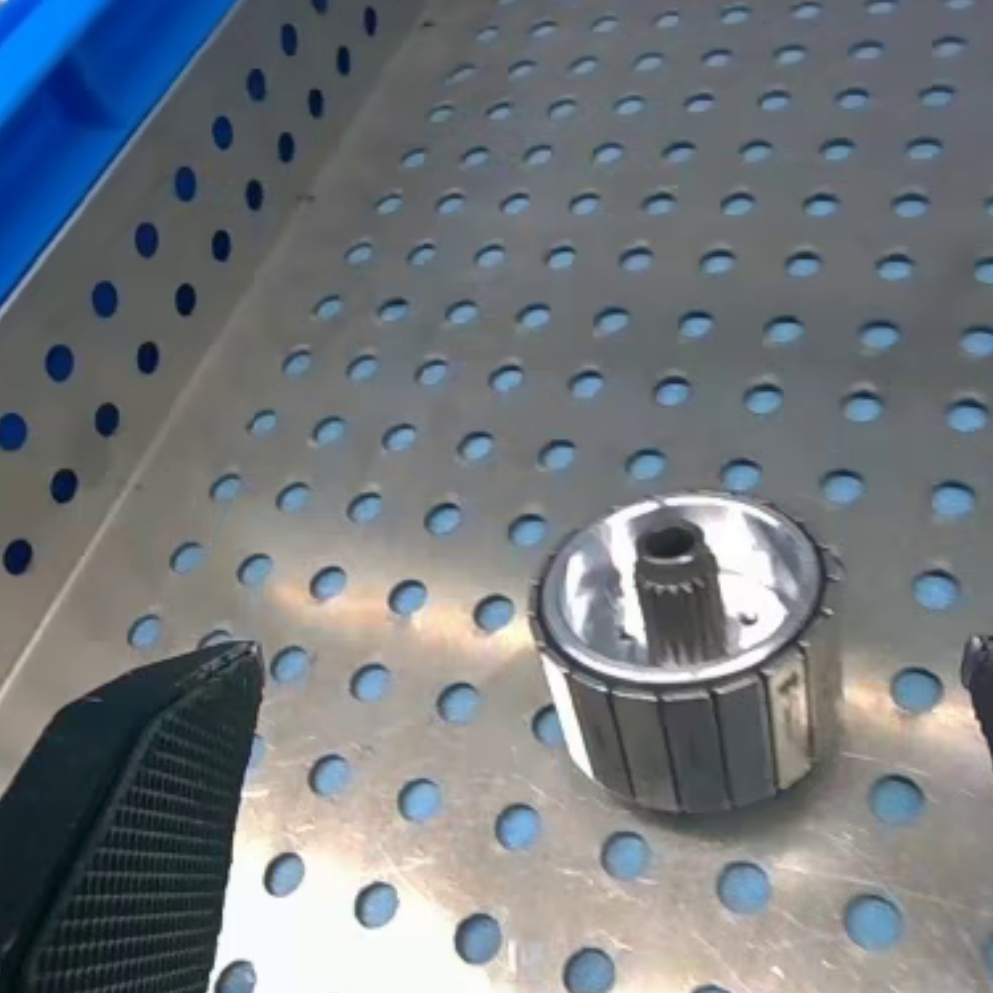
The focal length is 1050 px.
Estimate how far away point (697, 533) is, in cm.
12.6
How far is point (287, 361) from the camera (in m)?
0.218
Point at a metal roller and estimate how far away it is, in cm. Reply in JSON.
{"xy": [681, 615], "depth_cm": 12.3}
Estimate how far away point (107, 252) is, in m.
0.194
